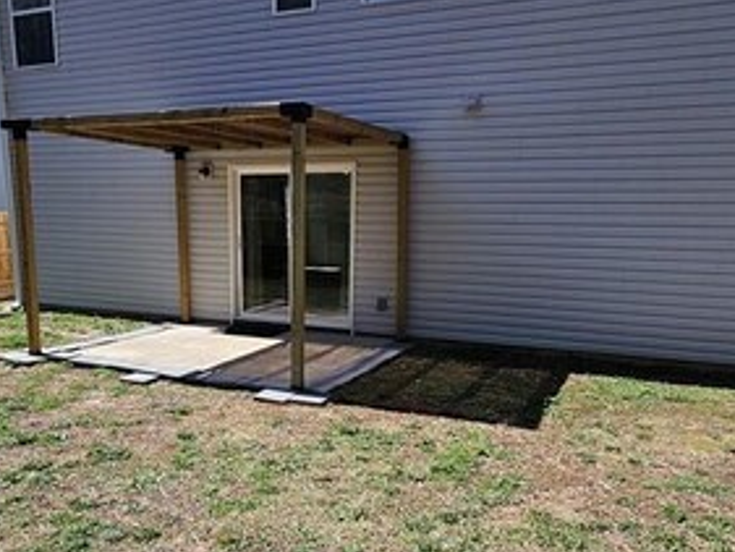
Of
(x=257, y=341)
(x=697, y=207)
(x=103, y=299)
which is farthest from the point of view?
(x=103, y=299)

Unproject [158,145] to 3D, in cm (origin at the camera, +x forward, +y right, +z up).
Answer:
(962, -291, 173)

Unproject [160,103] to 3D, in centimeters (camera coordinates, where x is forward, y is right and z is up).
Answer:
(1005, -298, 238)

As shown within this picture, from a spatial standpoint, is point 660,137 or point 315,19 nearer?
point 660,137

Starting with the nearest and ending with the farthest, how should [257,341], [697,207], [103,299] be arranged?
[697,207], [257,341], [103,299]

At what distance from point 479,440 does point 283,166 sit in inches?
221

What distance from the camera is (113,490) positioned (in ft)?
13.4

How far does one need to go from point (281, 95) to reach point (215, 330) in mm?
3306

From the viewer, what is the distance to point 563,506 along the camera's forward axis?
4.02 meters

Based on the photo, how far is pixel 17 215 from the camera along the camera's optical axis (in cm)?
1091

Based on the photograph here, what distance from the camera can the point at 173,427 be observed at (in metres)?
5.38

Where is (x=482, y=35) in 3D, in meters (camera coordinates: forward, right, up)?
(8.42, 1.32, 2.71)

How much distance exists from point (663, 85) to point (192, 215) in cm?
626

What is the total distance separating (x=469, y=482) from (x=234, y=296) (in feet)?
20.6

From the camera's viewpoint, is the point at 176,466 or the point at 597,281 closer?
the point at 176,466

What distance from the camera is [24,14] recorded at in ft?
35.7

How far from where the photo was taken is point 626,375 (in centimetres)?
734

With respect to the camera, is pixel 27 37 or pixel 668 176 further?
pixel 27 37

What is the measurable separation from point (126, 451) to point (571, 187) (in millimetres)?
5695

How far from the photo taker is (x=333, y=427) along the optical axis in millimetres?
5453

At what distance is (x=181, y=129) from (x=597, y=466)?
579 cm

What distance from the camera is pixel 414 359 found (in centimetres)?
791

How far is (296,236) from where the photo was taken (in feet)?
20.7
